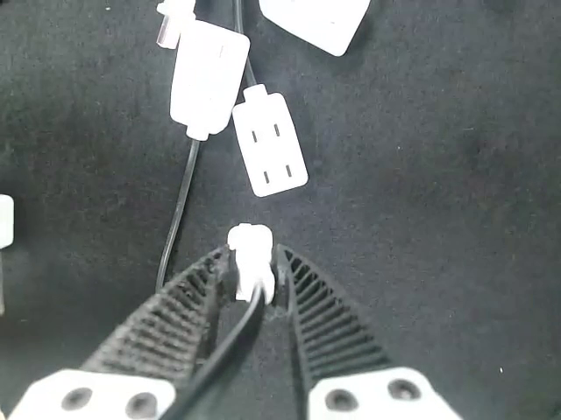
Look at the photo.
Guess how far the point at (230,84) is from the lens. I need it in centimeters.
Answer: It's roughly 20.1 cm from the lens.
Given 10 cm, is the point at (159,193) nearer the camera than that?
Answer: no
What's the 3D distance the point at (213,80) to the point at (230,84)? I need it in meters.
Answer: 0.009 m
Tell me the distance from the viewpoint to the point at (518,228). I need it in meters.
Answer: 0.232 m.
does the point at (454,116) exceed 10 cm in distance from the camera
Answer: yes
